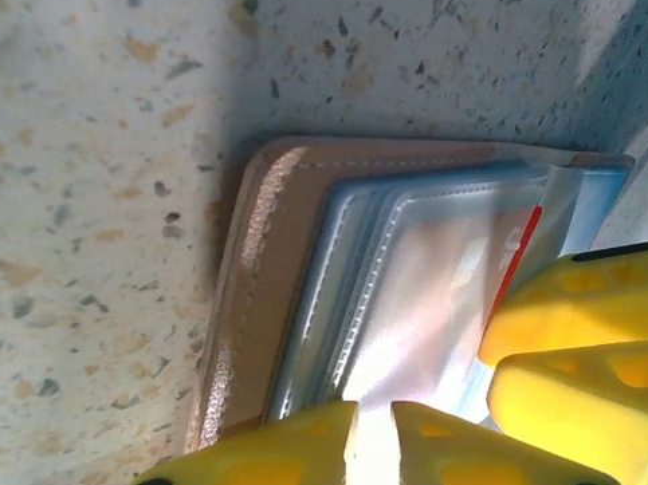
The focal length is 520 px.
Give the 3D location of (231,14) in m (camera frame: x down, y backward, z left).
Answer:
(-0.023, -0.053, 0.009)

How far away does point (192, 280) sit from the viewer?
0.068 meters

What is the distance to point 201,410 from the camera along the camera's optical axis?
76 millimetres

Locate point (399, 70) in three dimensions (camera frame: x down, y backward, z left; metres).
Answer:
(-0.025, -0.075, -0.011)

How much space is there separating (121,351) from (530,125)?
0.096 m

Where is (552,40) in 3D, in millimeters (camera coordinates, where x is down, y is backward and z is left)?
(-41, -102, -46)

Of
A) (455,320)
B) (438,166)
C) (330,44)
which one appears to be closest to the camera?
(330,44)

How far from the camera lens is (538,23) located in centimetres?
9.5

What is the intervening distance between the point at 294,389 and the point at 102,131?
4.8 centimetres

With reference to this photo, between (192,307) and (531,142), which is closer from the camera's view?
(192,307)

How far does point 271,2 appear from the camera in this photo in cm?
5.6

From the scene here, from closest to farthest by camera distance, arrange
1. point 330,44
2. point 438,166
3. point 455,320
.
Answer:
point 330,44 < point 438,166 < point 455,320

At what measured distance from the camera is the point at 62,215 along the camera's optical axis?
2.06 inches

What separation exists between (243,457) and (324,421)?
15 mm

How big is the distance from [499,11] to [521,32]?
0.41 inches

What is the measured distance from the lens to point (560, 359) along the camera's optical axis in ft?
0.348

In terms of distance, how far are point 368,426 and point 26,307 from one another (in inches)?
2.86

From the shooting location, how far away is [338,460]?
0.069 m

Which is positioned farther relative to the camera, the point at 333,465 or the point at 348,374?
the point at 348,374

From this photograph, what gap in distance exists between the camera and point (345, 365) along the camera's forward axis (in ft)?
0.285

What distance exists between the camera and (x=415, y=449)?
70 millimetres

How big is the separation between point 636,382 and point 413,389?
4.6cm
